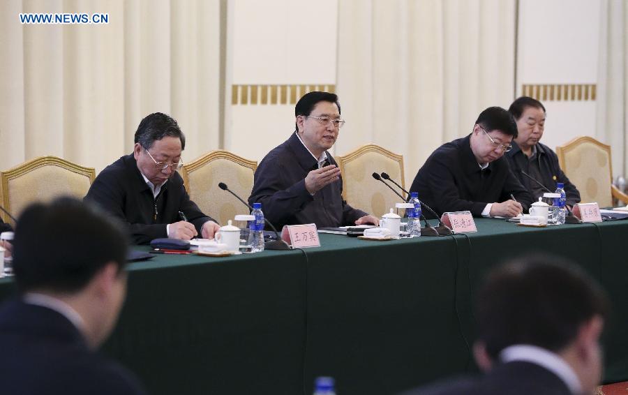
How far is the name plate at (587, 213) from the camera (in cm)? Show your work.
Edges: (572, 212), (600, 212)
Physical size parallel to the image plane ≈ 12.0 cm
Size in pixels = 600 − 572 = 28 px
Focal length ≈ 1820 px
Distance from the camera = focal length × physical size / size in pixels = 1820 × 12.0 / 28 = 780.0 cm
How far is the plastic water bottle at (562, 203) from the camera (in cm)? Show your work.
Edges: (559, 182), (564, 223)
Physical size parallel to the image plane ≈ 17.4 cm
Size in pixels = √((564 − 559)² + (223 − 182)²) = 41 px
Distance from the camera = focal length × physical size / size in pixels = 1820 × 17.4 / 41 = 772.4 cm
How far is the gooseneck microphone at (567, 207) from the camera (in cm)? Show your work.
Edges: (523, 170), (574, 223)
Physical size parallel to the image plane ≈ 30.8 cm
Size in pixels = √((574 − 523)² + (223 − 170)²) = 74 px
Distance from the camera = focal length × physical size / size in pixels = 1820 × 30.8 / 74 = 757.5 cm
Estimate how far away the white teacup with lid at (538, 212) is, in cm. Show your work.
Edges: (540, 197), (545, 224)
Physical size parallel to the image plane ≈ 11.7 cm
Size in pixels = √((545 − 540)² + (224 − 197)²) = 27 px
Distance from the camera = focal length × physical size / size in pixels = 1820 × 11.7 / 27 = 788.7 cm
